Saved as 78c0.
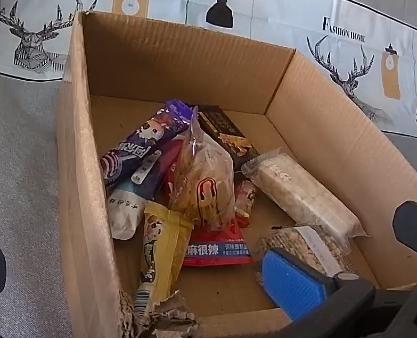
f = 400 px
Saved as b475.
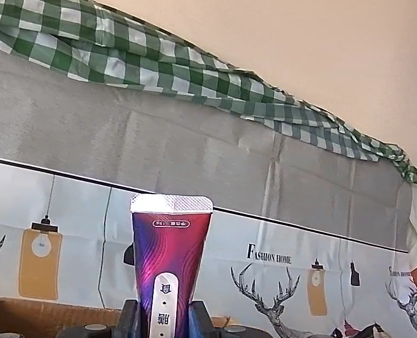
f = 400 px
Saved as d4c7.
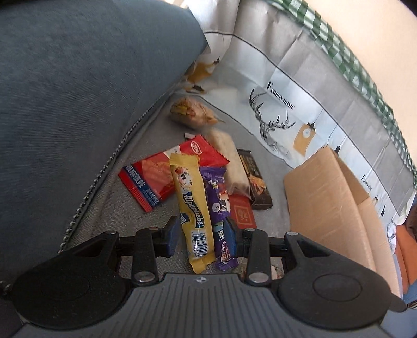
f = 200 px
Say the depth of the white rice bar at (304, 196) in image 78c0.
365 millimetres, roughly.

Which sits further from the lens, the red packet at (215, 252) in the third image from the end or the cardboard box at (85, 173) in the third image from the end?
The red packet.

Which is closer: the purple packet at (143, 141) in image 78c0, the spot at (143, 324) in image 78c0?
The spot at (143, 324) in image 78c0 is closer to the camera.

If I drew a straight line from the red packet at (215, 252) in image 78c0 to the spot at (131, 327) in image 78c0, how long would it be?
I get 170 millimetres.

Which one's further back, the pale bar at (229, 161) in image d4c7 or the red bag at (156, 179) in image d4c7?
The pale bar is the more distant one.

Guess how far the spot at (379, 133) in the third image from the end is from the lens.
Somewhere near 371 millimetres.

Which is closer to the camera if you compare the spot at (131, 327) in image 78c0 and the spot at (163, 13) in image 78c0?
The spot at (131, 327) in image 78c0, it seems.

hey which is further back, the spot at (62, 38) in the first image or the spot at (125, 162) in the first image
The spot at (62, 38) in the first image.

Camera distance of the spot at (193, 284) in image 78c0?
It's about 296 millimetres away.

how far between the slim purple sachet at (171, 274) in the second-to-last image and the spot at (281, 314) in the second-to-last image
roughly 734 millimetres

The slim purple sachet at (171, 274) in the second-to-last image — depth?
Estimated at 114 millimetres.

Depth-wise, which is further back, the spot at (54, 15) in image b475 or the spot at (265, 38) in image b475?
The spot at (265, 38) in image b475 sits farther back.

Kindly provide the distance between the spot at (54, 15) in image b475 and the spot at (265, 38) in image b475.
Somewhere around 522 millimetres.

